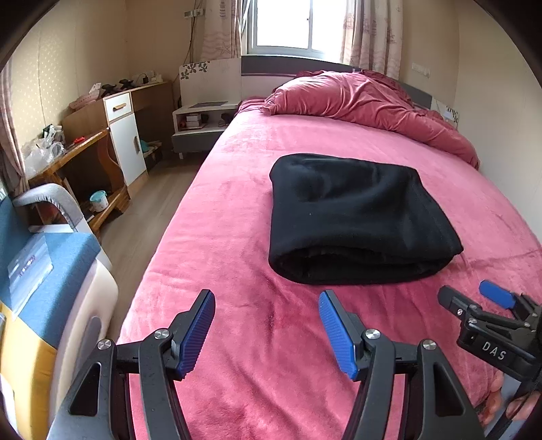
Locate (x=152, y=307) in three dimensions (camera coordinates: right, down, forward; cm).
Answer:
(-14.0, 8.7, 21.9)

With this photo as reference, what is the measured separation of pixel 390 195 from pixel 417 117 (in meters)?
1.13

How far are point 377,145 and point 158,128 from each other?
184.4 centimetres

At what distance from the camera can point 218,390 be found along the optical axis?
15.9cm

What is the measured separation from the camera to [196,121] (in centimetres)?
141.6

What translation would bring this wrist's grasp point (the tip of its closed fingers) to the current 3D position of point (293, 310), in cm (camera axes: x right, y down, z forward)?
(3.2, 5.1, 9.7)

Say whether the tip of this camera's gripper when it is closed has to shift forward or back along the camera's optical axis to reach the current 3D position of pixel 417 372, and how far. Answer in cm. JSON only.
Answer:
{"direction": "back", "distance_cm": 7.9}

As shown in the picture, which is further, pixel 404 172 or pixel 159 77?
pixel 159 77

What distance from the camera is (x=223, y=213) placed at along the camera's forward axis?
0.35 metres

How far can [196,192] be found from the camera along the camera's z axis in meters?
0.40

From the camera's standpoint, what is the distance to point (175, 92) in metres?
1.47

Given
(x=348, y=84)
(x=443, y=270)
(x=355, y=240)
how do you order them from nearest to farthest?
1. (x=355, y=240)
2. (x=443, y=270)
3. (x=348, y=84)

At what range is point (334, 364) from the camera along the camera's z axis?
7.02 inches

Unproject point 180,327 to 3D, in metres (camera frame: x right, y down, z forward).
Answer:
(-0.037, 0.039, 0.078)

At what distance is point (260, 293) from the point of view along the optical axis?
0.798 feet

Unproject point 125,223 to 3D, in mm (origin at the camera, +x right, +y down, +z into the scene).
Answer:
(-812, -75, 1007)

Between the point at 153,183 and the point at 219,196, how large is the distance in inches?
48.41

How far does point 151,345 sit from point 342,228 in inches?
8.14

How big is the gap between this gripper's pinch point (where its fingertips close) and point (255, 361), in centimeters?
10.7

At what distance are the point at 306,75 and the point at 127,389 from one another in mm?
1836

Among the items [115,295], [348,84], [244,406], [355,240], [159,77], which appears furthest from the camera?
[159,77]

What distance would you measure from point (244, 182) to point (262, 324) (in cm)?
29.3

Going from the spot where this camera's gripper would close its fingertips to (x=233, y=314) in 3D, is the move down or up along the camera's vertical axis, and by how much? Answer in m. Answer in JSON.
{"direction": "down", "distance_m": 0.053}

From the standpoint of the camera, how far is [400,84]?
1262 millimetres

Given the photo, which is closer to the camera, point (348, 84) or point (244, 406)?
point (244, 406)

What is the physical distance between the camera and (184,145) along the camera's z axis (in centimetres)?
143.6
